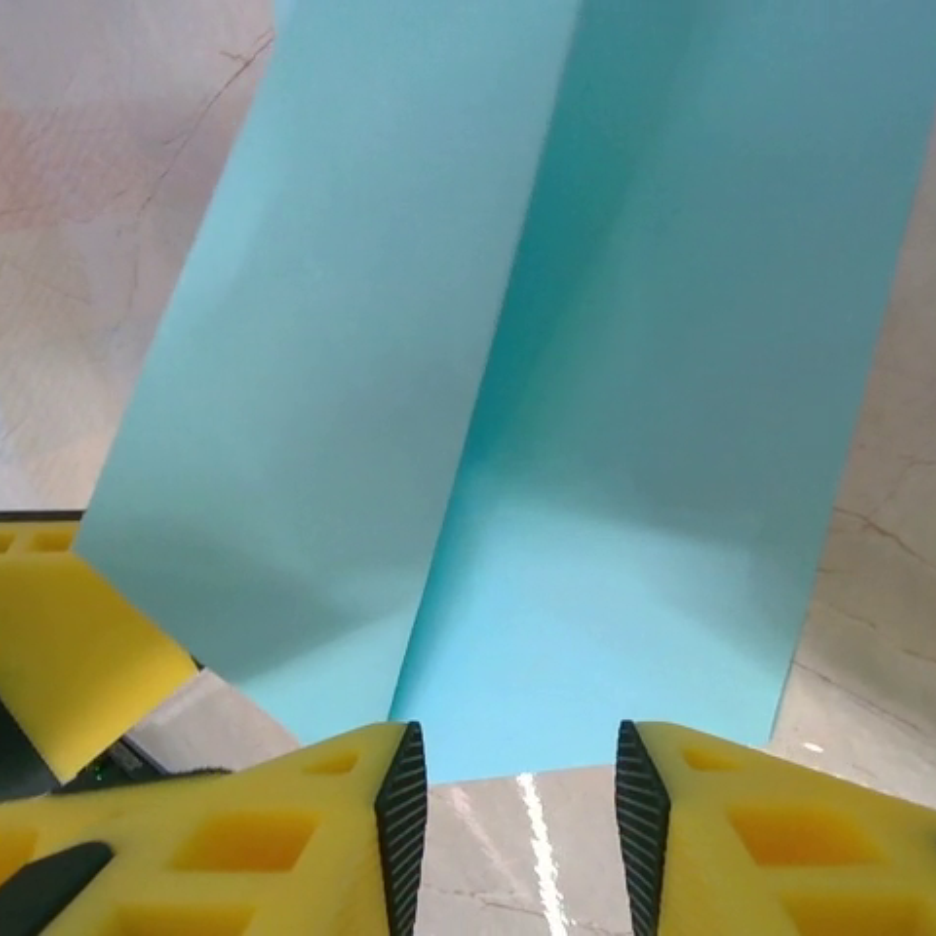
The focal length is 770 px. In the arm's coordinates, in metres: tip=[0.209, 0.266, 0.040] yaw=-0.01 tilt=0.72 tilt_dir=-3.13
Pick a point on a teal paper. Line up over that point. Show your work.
Teal paper: at (623, 574)
Going straight down, the gripper lands at: (662, 628)
Gap right in the image: about -0.007 m
Gap up in the image: about 0.007 m
Image right, in the arm's axes = (cos(yaw), sin(yaw)) = (cos(-0.01), sin(-0.01)) = (1.000, -0.010)
Image up, in the arm's axes = (-sin(yaw), cos(yaw)) = (0.010, 1.000)
Move = gap right * image right + gap up * image up = -0.007 * (1.000, -0.010) + 0.007 * (0.010, 1.000) = (-0.007, 0.007) m
Goal = tip + move = (0.209, 0.266) + (-0.007, 0.007) = (0.202, 0.273) m
Length of the move = sqrt((-0.007)^2 + 0.007^2) = 0.010 m
Lined up before moving (within 0.02 m)? 0.010 < 0.02, so yes
